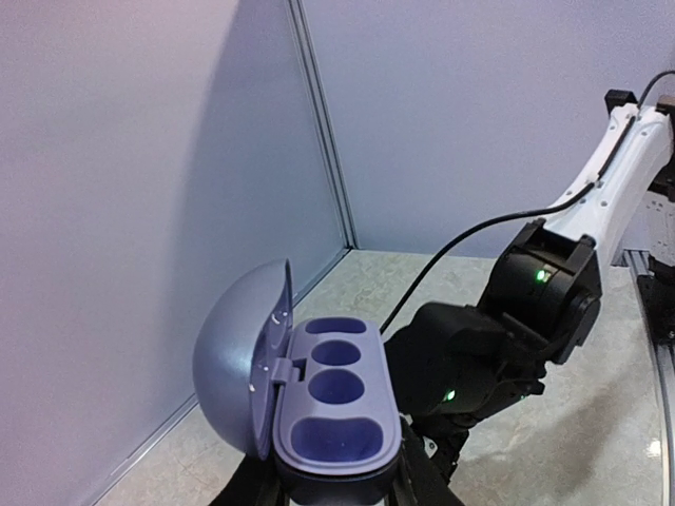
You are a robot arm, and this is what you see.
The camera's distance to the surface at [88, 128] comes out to 16.5 inches.
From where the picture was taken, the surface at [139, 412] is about 19.8 inches away.
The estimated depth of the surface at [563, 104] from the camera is 23.3 inches.
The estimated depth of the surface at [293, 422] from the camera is 2.7 inches.
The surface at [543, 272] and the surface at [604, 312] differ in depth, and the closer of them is the surface at [543, 272].
